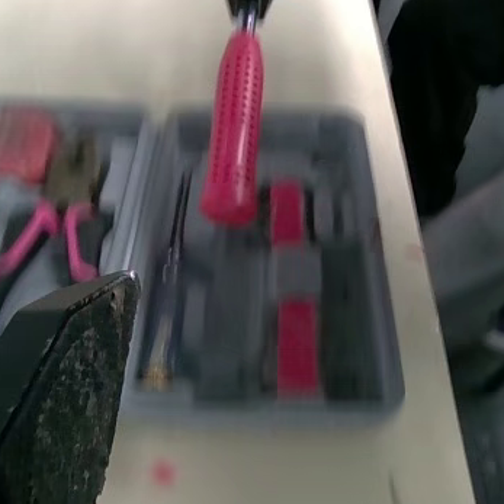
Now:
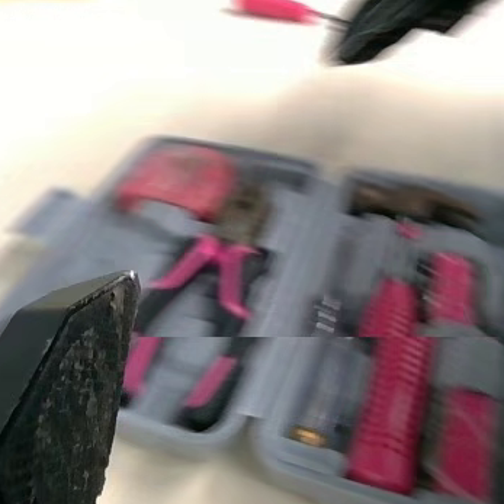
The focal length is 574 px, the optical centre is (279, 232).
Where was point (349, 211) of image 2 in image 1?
[184, 153]
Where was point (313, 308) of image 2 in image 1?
[159, 260]
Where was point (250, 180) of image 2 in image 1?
[78, 134]
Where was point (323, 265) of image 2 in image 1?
[164, 214]
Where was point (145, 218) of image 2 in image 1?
out of view
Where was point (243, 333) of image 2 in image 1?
hidden
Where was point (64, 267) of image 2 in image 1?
out of view
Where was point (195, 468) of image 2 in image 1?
hidden
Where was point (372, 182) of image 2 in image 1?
[204, 120]
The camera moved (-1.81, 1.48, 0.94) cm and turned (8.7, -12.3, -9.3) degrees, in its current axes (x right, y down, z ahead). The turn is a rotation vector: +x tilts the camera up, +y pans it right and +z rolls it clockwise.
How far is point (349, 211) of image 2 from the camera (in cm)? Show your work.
Same point in image 1: (184, 153)
Lens distortion: small
Corrected for the turn = (184, 153) rotated by (-8.7, 12.3, 9.3) degrees = (315, 237)
Shift in x = 315 - 349 = -34 px
Pixels from centre = 315 - 279 = 36 px
Depth = (focal length * move right - pixels from centre * move ahead) / shift = (574 * (-1.81) - 36 * 0.94) / (-34) = (-1038.94 - 33.84) / (-34) = -1072.78 / (-34) = 31.6 cm
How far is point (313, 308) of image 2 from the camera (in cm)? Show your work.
Same point in image 1: (159, 260)
Lens distortion: small
Corrected for the turn = (159, 260) rotated by (-8.7, 12.3, 9.3) degrees = (273, 337)
Shift in x = 273 - 313 = -40 px
Pixels from centre = 273 - 279 = -6 px
Depth = (focal length * move right - pixels from centre * move ahead) / shift = (574 * (-1.81) - (-6) * 0.94) / (-40) = (-1038.94 - (-5.64)) / (-40) = -1033.3 / (-40) = 25.8 cm
